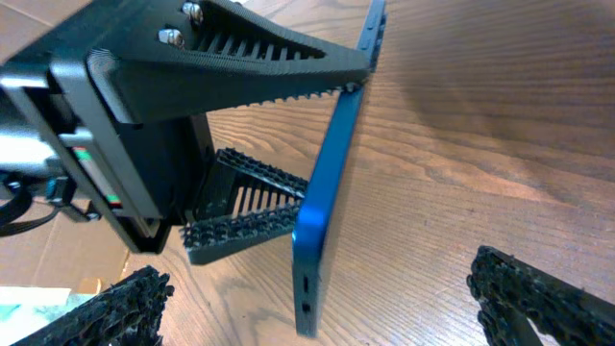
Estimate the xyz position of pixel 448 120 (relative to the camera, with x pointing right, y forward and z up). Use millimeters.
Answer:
(125, 271, 45)

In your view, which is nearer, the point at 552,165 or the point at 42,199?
the point at 42,199

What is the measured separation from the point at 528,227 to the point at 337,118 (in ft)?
0.607

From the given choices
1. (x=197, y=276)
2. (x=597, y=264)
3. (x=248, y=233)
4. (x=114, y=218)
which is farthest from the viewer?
(x=197, y=276)

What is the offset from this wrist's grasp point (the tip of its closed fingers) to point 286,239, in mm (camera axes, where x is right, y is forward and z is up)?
(-22, 286, -48)

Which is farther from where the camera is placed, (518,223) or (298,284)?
(518,223)

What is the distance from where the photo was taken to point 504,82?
0.806 feet

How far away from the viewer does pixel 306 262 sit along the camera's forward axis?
8.6 cm

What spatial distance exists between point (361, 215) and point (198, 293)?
0.331 metres

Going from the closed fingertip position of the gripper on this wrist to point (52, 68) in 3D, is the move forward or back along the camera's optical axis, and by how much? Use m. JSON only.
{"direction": "back", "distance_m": 0.021}

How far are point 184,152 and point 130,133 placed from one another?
0.051m

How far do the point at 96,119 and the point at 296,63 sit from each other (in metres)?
0.058

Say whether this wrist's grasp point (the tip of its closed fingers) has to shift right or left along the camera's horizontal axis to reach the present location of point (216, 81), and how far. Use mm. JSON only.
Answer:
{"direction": "left", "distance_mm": 24}

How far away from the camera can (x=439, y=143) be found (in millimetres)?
271

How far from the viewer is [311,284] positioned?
93 mm

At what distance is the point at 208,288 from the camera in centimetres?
47.9

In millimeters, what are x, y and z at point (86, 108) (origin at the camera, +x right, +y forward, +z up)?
(-57, 81, 17)

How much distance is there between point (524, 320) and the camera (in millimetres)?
74

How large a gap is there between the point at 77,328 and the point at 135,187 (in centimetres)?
5.1

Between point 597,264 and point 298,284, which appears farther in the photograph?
point 597,264

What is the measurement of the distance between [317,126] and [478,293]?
328 millimetres

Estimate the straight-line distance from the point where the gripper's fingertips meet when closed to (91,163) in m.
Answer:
0.077

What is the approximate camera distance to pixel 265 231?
14.8 cm

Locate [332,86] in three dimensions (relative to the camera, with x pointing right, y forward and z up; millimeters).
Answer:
(9, 99, 27)

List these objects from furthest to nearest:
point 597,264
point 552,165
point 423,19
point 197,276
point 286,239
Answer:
point 197,276, point 286,239, point 423,19, point 552,165, point 597,264

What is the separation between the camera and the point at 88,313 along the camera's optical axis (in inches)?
2.64

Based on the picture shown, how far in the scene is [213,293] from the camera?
464 millimetres
